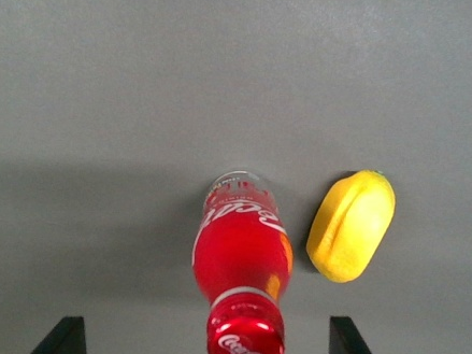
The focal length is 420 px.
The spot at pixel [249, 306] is 17.5 centimetres above the table.
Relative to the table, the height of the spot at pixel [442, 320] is 0.0 centimetres.
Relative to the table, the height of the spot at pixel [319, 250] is 3.6 centimetres.
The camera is 30.2 centimetres above the table.
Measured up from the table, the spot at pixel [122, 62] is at 0.0 centimetres.
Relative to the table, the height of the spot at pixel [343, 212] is 3.9 centimetres.
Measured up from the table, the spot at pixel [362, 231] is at 4.6 centimetres.
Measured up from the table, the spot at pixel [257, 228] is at 12.0 centimetres.
